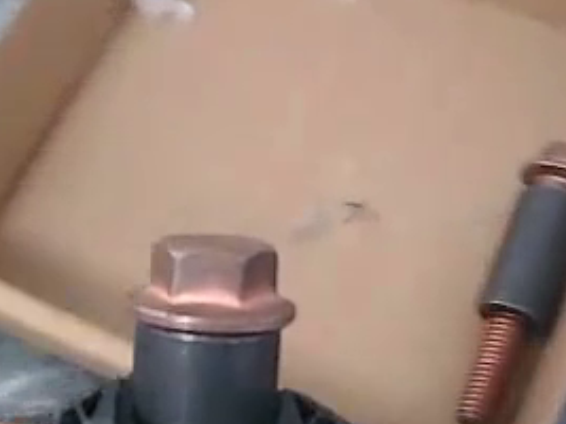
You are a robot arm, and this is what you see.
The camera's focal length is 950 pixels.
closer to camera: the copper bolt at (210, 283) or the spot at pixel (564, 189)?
copper bolt at (210, 283)
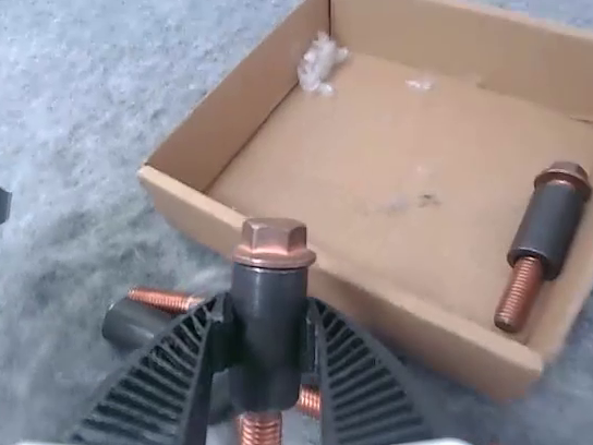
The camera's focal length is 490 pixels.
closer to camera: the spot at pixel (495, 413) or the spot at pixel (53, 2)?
spot at pixel (495, 413)
